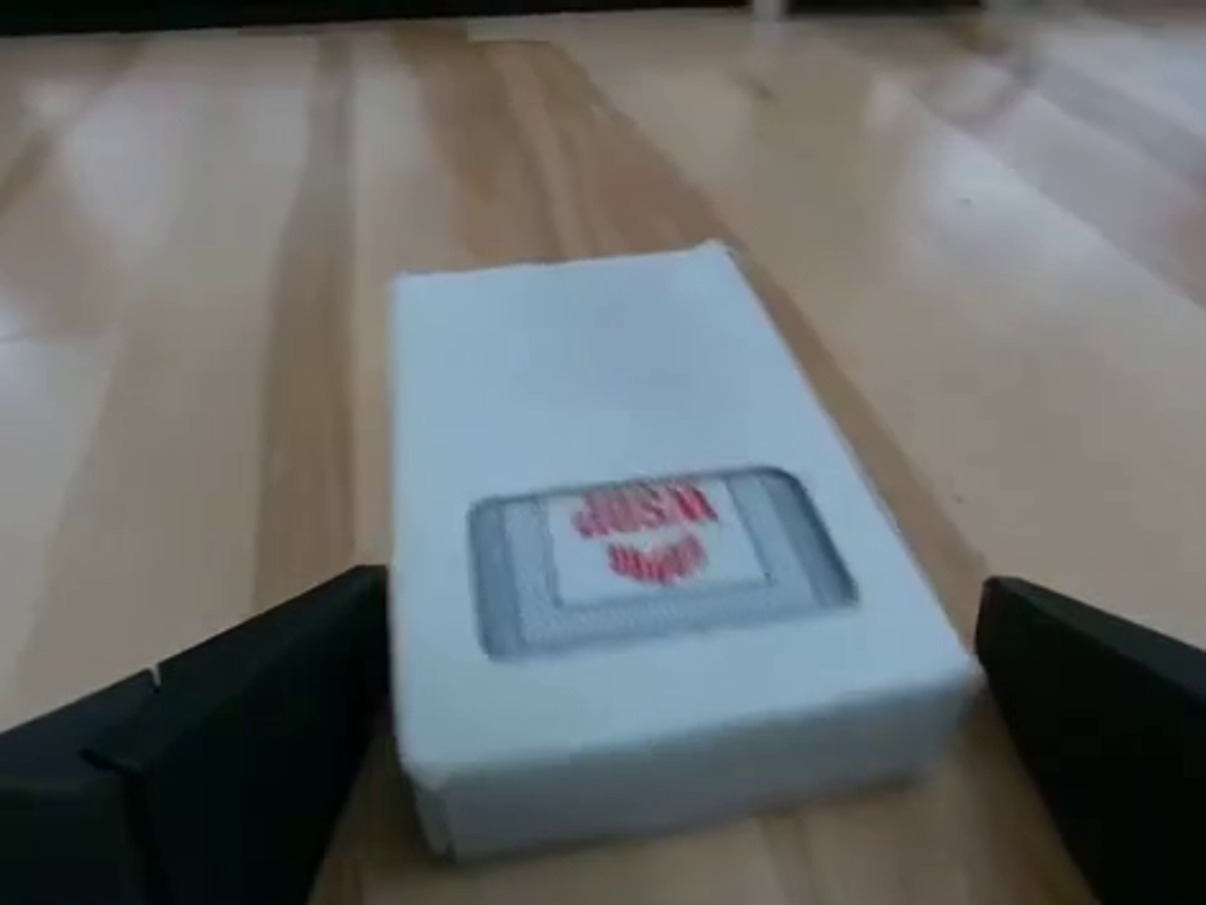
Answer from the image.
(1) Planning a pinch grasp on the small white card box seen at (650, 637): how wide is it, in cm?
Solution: 6 cm.
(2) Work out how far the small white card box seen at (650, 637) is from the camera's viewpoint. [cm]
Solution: 9 cm.
